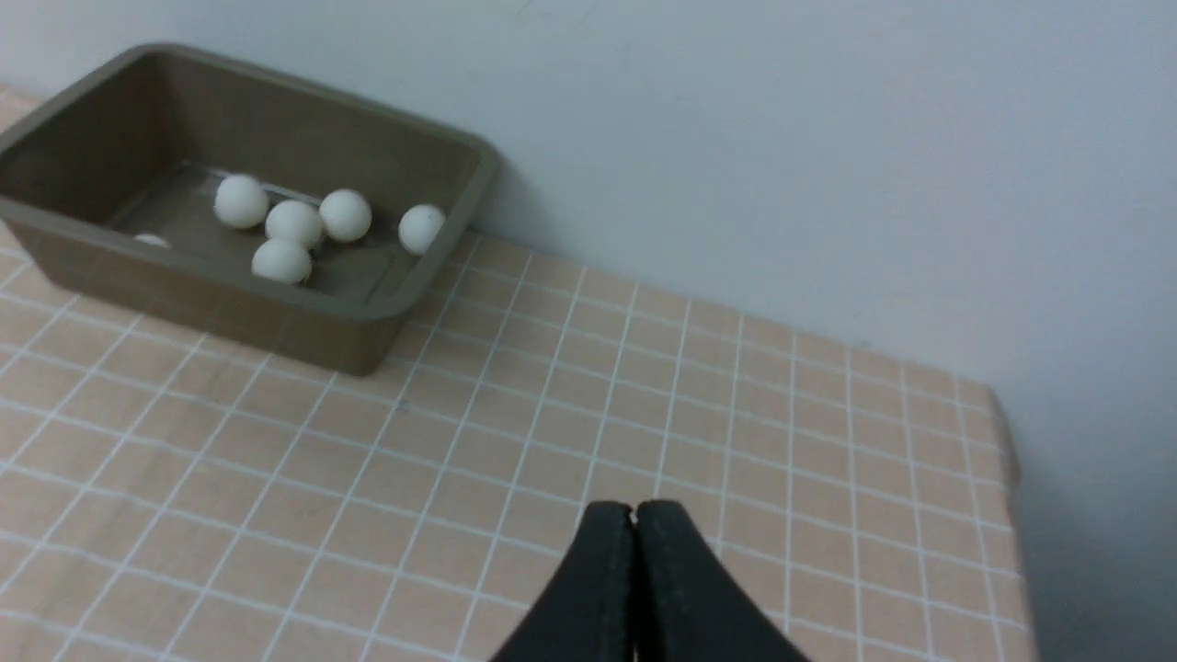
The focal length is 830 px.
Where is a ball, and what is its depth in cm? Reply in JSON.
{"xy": [345, 210], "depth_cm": 65.6}
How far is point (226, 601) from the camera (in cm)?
46.0
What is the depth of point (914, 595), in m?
0.555
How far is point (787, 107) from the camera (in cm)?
59.5
